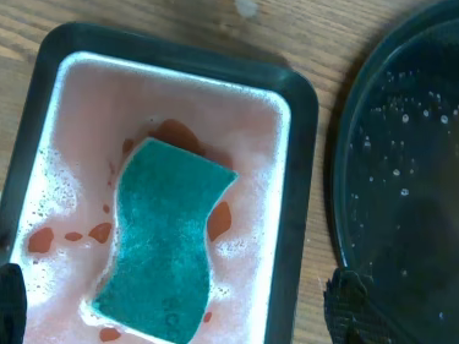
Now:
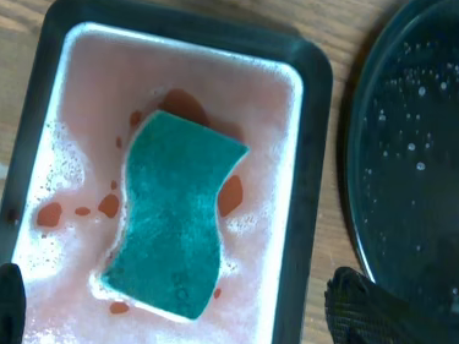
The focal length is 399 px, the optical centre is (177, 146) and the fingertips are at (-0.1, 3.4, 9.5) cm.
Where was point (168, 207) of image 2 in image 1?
[158, 233]
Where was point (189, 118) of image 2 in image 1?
[179, 145]
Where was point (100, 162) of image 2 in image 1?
[93, 188]
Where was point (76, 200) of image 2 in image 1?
[68, 225]
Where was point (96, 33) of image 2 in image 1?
[89, 62]
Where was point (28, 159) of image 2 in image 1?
[21, 185]
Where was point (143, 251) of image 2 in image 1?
[134, 277]
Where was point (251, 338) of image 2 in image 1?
out of view
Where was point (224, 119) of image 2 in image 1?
[214, 146]
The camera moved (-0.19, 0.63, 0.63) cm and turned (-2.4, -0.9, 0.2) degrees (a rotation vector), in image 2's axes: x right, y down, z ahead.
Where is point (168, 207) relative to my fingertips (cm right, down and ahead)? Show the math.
Match in image 1: (158, 233)
Lens distortion: small
Without the rotation = (158, 233) rotated by (2.4, 0.9, -0.2) degrees = (165, 216)
Parallax in y = 216 - 207 = 9 px, too small to triangulate
Depth: about 24.5 cm
Right of the camera = (x - centre x) * depth / focal length = (168 - 177) * 24.5 / 399 = -0.6 cm
Down from the camera = (y - centre y) * depth / focal length = (207 - 146) * 24.5 / 399 = 3.7 cm
Offset = (right, down, depth) - fingertips = (-0.6, 3.7, 24.5) - (-0.1, 3.4, 9.5) = (-0.5, 0.3, 15.0) cm
Between the fingers? no
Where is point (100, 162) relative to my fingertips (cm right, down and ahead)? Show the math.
Match in image 1: (93, 188)
Lens distortion: small
Without the rotation = (93, 188) rotated by (2.4, 0.9, -0.2) degrees = (100, 171)
Parallax in y = 171 - 162 = 9 px, too small to triangulate
Depth: about 26.5 cm
Right of the camera = (x - centre x) * depth / focal length = (100 - 177) * 26.5 / 399 = -5.1 cm
Down from the camera = (y - centre y) * depth / focal length = (162 - 146) * 26.5 / 399 = 1.1 cm
Offset = (right, down, depth) - fingertips = (-5.1, 1.1, 26.5) - (-0.1, 3.4, 9.5) = (-5.0, -2.3, 17.0) cm
Between the fingers? no
